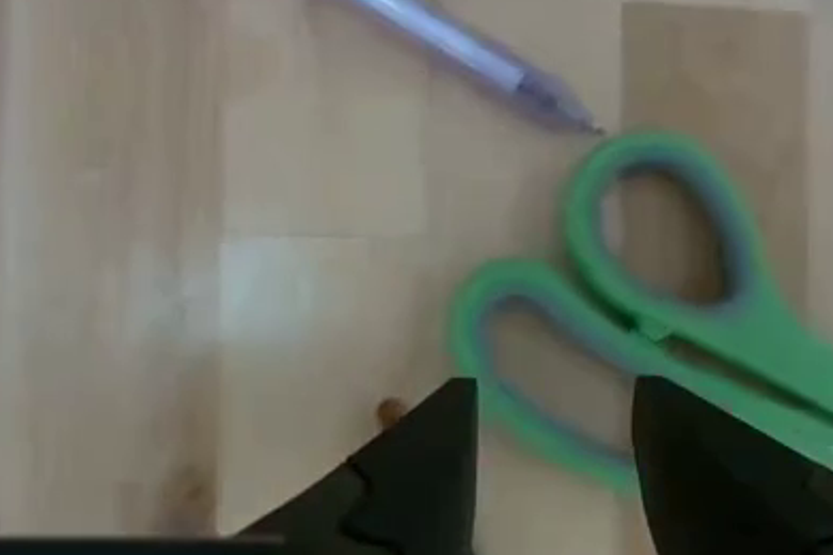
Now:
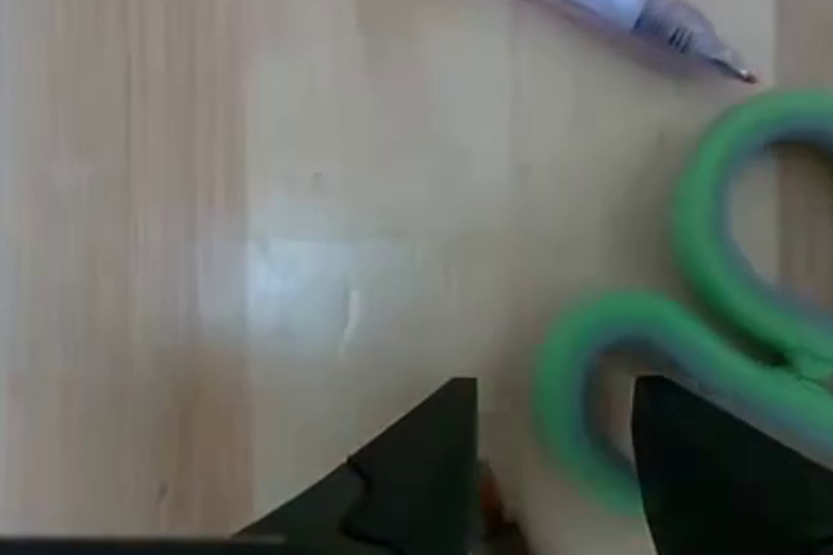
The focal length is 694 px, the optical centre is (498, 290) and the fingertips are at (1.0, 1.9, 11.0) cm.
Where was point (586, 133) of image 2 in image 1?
[481, 164]
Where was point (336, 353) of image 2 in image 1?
[290, 331]
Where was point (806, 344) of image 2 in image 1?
[650, 315]
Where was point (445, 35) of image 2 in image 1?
[376, 90]
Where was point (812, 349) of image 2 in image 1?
[654, 319]
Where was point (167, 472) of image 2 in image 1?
[151, 453]
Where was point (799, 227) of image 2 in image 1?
[644, 231]
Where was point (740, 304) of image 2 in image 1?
[607, 284]
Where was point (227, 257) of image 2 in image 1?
[205, 250]
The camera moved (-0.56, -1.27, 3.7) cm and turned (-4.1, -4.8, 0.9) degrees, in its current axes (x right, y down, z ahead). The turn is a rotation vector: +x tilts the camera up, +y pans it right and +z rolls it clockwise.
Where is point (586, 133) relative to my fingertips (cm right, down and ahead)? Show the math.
Match in image 1: (481, 164)
Lens distortion: small
Without the rotation = (481, 164) rotated by (4.1, 4.8, -0.9) degrees = (537, 112)
Shift in x = 537 − 586 = -49 px
Pixels from centre = 537 − 498 = 39 px
Depth = (focal length × move right − pixels from centre × move ahead) / shift = (694 × (-0.56) − 39 × 3.7) / (-49) = (-388.64 − 144.3) / (-49) = -532.94 / (-49) = 10.9 cm
Right of the camera = (x − centre x) × depth / focal length = (586 − 498) × 10.9 / 694 = 1.4 cm
Down from the camera = (y − centre y) × depth / focal length = (133 − 290) × 10.9 / 694 = -2.5 cm
From the fingertips = (right, down, depth) − fingertips = (1.4, -2.5, 10.9) − (1.0, 1.9, 11.0) = (0.4, -4.4, -0.1) cm
Is that point where the fingertips would close? no
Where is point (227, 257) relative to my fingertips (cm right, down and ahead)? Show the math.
Match in image 1: (205, 250)
Lens distortion: small
Without the rotation = (205, 250) rotated by (4.1, 4.8, -0.9) degrees = (269, 206)
Shift in y = 206 − 257 = -51 px
Pixels from centre = 206 − 290 = -84 px
Depth = (focal length × move down − pixels from centre × move ahead) / shift = (694 × (-1.27) − (-84) × 3.7) / (-51) = (-881.38 − (-310.8)) / (-51) = -570.58 / (-51) = 11.2 cm
Right of the camera = (x − centre x) × depth / focal length = (227 − 498) × 11.2 / 694 = -4.4 cm
Down from the camera = (y − centre y) × depth / focal length = (257 − 290) × 11.2 / 694 = -0.5 cm
From the fingertips = (right, down, depth) − fingertips = (-4.4, -0.5, 11.2) − (1.0, 1.9, 11.0) = (-5.4, -2.4, 0.2) cm
Is that point where the fingertips would close? no
